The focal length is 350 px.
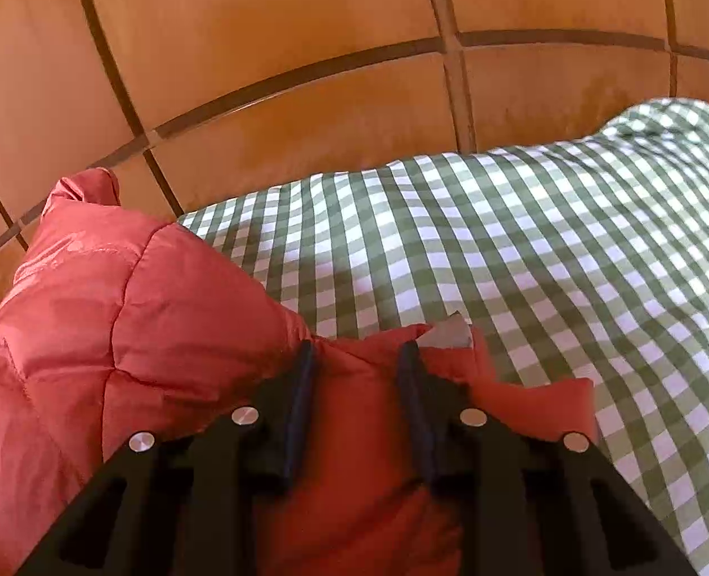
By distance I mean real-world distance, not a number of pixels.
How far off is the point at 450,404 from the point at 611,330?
163 mm

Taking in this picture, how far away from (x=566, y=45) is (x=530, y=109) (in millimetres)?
108

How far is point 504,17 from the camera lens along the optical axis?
0.924ft

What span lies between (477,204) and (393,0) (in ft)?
0.79

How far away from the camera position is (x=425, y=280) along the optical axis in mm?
235

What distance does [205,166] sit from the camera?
0.38 m

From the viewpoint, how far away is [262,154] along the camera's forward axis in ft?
1.22

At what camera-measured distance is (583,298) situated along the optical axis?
0.661ft

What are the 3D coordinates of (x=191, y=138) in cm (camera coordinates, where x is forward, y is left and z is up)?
(35.4, 19.5, 17.4)

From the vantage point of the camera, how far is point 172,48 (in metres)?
0.28

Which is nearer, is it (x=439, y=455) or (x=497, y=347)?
(x=439, y=455)

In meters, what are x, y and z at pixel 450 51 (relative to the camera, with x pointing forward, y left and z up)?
(0.310, -0.107, 0.260)

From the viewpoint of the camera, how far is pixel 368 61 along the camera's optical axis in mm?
316

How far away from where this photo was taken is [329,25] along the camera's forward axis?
289mm

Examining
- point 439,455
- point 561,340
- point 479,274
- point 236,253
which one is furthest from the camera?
point 236,253

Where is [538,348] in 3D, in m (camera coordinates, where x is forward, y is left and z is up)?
(0.185, -0.109, -0.037)

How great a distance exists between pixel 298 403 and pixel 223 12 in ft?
1.28

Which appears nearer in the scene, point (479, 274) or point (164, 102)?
point (479, 274)

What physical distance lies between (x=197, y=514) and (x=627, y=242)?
32.1cm

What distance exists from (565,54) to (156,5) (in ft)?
1.63

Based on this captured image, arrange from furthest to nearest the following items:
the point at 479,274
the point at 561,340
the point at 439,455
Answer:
the point at 479,274, the point at 561,340, the point at 439,455

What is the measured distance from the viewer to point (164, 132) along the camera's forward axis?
1.127 ft
